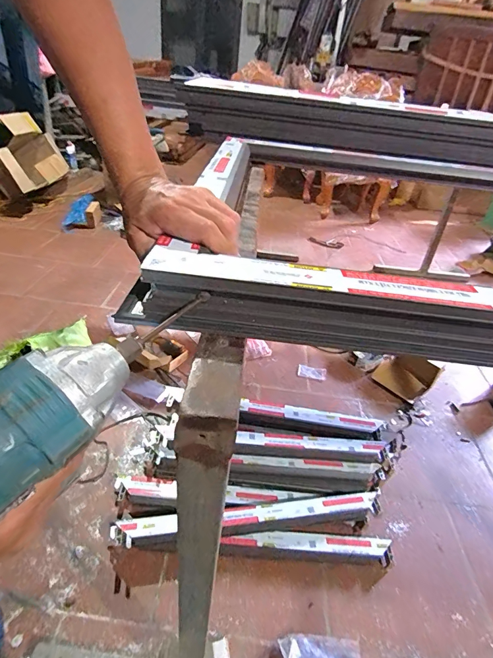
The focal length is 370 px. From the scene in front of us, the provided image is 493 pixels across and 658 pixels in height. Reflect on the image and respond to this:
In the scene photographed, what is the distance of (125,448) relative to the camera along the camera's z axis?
1.18 meters

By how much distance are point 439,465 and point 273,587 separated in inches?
27.75

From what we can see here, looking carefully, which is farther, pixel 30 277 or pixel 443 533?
pixel 30 277

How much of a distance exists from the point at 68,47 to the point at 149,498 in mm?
1012

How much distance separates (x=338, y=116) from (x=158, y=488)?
45.10 inches

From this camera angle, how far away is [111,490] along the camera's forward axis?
1070 mm

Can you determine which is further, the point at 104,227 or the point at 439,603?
the point at 104,227

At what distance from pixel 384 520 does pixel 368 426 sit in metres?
0.27

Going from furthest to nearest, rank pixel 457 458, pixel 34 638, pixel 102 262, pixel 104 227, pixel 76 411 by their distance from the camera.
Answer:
pixel 104 227
pixel 102 262
pixel 457 458
pixel 34 638
pixel 76 411

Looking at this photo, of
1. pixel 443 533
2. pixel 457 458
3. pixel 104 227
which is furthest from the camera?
pixel 104 227

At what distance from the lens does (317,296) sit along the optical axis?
0.993ft

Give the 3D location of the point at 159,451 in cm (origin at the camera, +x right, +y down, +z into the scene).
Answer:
(-25.1, 35.6, 107.0)

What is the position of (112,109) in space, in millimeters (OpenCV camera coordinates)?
(-132, -216, 363)

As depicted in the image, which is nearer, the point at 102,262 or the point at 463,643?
the point at 463,643

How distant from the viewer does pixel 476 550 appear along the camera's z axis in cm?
103.6

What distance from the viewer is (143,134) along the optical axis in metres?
0.38

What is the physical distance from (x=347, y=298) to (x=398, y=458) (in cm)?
114.1

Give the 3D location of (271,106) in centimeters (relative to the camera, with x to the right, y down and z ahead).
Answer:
(7.0, -62.6, 104.2)

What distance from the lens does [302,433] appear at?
1.16 meters

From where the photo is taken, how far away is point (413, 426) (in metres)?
1.38

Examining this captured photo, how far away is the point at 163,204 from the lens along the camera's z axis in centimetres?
34.7

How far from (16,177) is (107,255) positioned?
2.438ft

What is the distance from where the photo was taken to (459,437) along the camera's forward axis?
135.7 centimetres
